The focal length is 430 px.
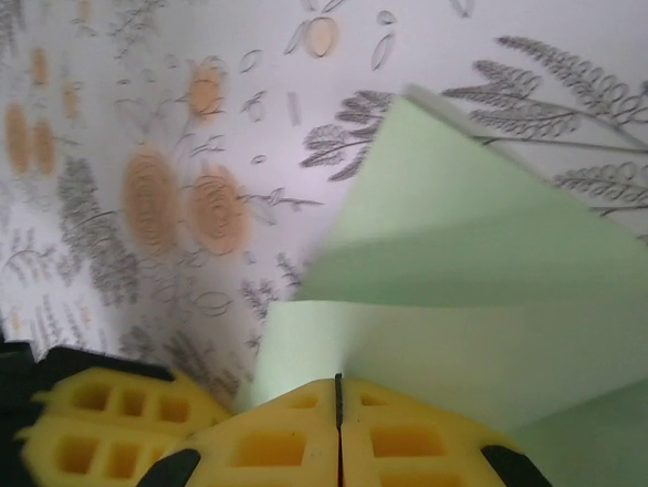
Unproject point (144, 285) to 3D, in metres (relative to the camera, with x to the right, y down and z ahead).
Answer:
(-0.073, 0.017, 0.178)

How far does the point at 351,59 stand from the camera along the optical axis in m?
0.099

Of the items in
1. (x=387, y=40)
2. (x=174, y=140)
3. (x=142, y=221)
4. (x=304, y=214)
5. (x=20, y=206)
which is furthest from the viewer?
(x=20, y=206)

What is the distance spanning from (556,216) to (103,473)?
12.3cm

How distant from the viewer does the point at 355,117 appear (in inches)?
3.97

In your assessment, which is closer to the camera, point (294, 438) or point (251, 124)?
point (294, 438)

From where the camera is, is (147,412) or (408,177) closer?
(408,177)

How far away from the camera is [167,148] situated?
0.502ft

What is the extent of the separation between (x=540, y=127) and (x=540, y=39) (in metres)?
0.015

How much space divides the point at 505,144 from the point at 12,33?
270mm

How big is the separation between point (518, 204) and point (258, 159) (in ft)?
0.239

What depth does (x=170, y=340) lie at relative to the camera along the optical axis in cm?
17.0

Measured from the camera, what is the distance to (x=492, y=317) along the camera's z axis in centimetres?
7.6

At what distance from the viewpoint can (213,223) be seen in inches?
5.57

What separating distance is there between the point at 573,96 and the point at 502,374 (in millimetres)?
49

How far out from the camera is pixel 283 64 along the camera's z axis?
0.113m

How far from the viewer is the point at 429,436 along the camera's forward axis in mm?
71

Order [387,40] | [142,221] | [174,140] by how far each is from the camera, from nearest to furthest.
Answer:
[387,40] < [174,140] < [142,221]

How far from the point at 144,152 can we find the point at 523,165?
0.136 meters

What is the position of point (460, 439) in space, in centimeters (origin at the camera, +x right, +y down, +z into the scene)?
(2.1, 3.0, 6.5)

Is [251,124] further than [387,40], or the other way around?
[251,124]

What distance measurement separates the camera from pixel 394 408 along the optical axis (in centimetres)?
7.5

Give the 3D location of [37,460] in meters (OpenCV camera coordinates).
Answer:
(-0.071, 0.053, 0.108)
